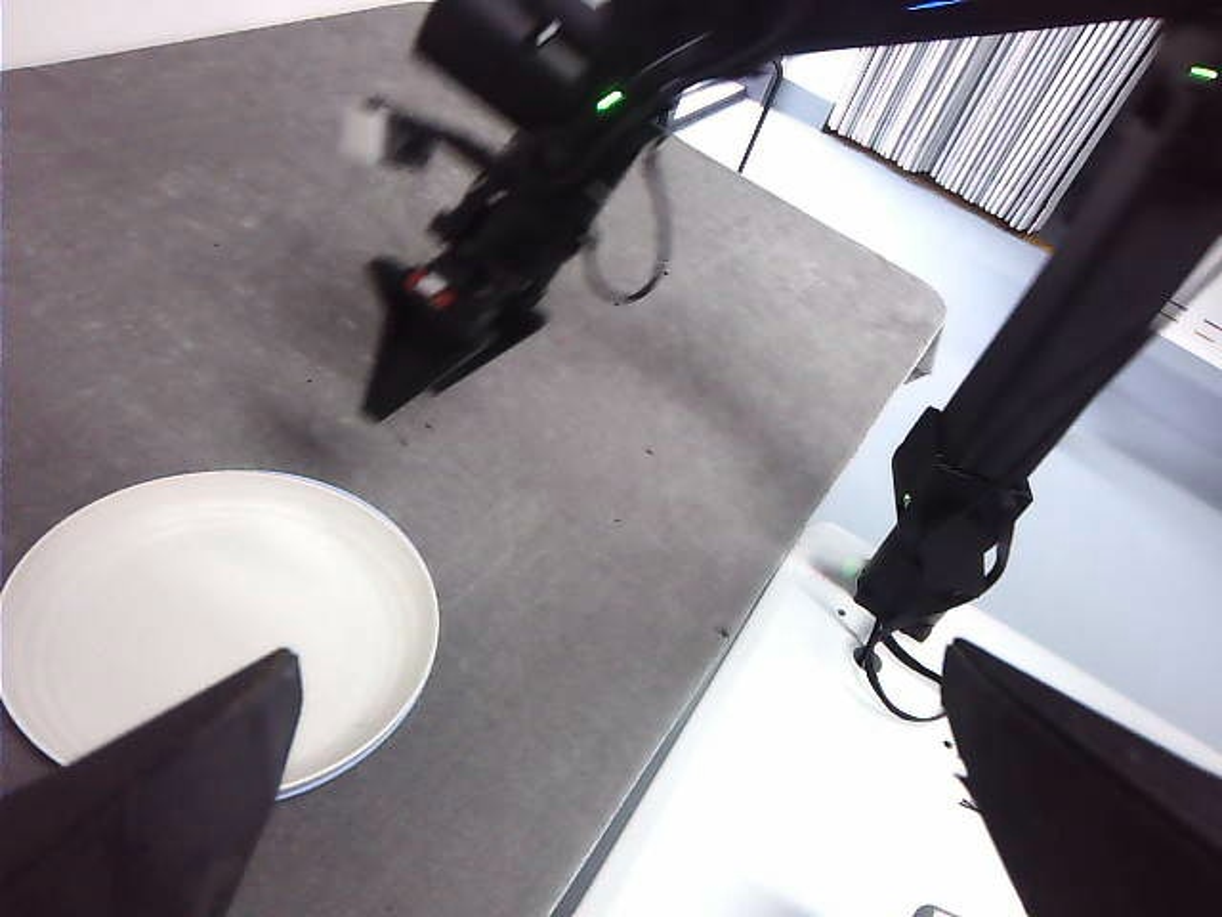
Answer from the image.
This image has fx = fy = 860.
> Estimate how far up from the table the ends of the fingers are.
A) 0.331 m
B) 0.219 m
A) 0.331 m
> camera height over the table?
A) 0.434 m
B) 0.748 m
A) 0.434 m
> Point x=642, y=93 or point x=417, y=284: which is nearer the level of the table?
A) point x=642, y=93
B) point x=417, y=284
B) point x=417, y=284
